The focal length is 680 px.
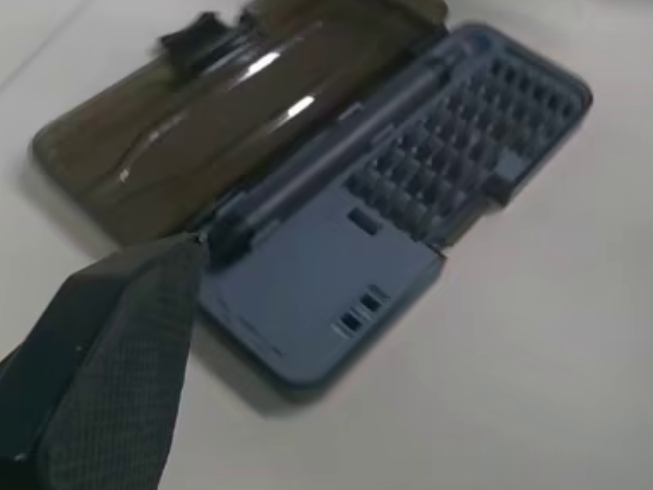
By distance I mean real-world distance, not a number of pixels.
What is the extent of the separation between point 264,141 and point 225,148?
0.02 metres

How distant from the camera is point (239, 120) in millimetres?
308

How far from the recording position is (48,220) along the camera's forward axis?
288mm

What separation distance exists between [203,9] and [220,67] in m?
0.05

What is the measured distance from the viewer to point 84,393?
0.07 m

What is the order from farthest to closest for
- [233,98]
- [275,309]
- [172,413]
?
[233,98] > [275,309] > [172,413]

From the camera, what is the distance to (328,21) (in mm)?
343

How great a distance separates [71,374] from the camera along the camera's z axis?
65 millimetres

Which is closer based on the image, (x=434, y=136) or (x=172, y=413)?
(x=172, y=413)

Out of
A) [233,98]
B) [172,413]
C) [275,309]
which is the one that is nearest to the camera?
[172,413]

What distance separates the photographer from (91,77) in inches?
13.06

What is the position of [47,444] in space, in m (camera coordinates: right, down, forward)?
(-0.024, 0.017, 0.060)

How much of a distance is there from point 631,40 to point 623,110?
0.185 ft

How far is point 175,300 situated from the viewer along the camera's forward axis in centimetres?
9.1

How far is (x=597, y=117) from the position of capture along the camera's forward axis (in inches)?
12.54

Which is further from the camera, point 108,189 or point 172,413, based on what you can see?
point 108,189

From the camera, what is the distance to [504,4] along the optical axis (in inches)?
14.26

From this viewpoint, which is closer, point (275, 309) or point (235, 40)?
point (275, 309)

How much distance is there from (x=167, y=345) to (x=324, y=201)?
190 millimetres

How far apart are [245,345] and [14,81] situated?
18.8 centimetres

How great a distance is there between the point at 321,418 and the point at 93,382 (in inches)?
7.16

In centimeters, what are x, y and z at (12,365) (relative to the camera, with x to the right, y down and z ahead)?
(-3.0, 1.1, 6.7)

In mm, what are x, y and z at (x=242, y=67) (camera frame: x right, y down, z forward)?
(-40, -86, 326)
